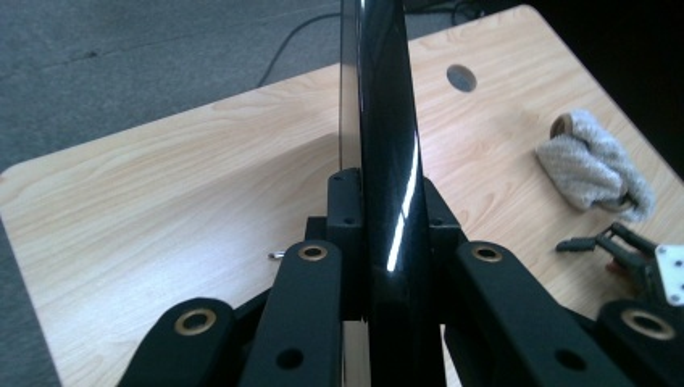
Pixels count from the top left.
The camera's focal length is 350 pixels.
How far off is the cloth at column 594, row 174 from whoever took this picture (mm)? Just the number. 413
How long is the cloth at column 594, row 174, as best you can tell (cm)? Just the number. 14.8
